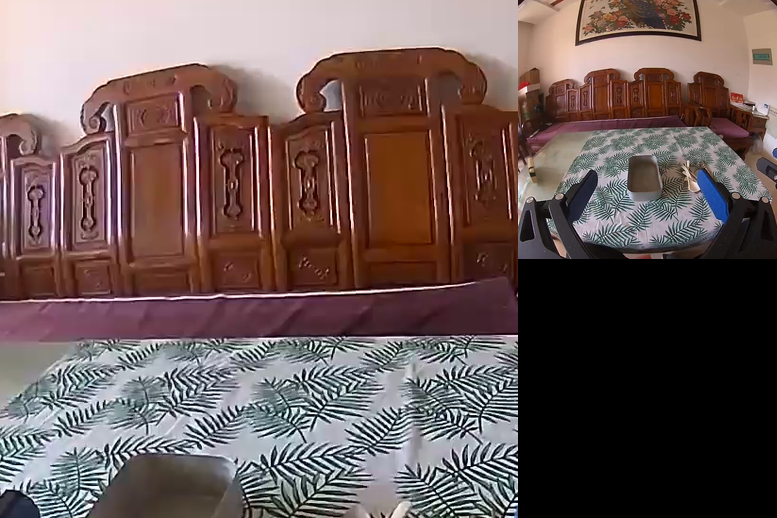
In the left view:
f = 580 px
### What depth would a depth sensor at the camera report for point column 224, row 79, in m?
about 1.66 m

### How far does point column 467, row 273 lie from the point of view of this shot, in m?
about 1.48 m

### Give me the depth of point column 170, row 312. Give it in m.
about 1.54 m

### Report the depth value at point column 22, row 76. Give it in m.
about 1.87 m

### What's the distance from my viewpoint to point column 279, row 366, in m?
about 0.87 m

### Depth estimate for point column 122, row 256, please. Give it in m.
about 1.78 m

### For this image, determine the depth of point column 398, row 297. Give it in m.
about 1.43 m

